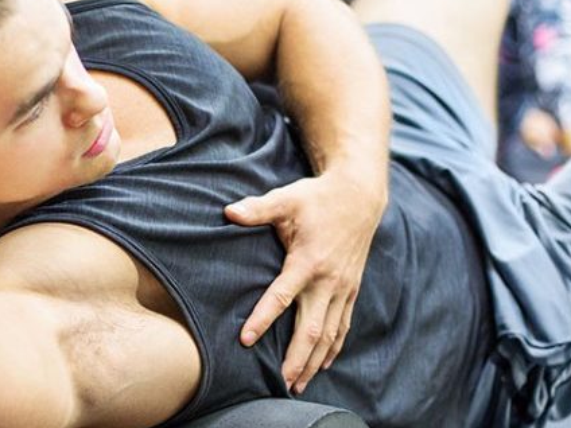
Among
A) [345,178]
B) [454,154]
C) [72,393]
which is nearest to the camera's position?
[72,393]

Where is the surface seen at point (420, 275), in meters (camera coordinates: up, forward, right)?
(-0.06, 1.74, 0.13)

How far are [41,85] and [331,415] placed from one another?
0.41 metres

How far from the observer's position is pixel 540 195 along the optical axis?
1.89 meters

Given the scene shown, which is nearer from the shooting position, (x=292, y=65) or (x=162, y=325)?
(x=162, y=325)

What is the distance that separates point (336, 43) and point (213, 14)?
129 millimetres

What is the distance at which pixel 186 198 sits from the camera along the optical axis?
151 cm

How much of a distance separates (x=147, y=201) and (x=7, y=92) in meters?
0.20

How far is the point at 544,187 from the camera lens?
1.91 m

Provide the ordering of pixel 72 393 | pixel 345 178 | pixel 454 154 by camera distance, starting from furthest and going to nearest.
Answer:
pixel 454 154 → pixel 345 178 → pixel 72 393

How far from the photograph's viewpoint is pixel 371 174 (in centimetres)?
164

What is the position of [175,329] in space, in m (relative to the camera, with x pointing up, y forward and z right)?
(-0.10, 1.47, -0.09)

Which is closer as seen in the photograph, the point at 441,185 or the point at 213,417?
the point at 213,417

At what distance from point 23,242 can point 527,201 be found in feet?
2.26

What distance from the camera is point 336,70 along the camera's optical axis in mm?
1738

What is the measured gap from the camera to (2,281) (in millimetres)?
1335

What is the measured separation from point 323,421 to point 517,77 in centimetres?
225

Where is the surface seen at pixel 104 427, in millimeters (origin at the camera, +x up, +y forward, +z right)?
(-181, 1444, -153)

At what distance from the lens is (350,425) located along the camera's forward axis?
5.09 feet

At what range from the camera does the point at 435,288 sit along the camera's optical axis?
68.8 inches

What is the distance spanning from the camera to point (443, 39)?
7.03ft

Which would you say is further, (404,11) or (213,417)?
(404,11)

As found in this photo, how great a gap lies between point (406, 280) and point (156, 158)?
322 mm
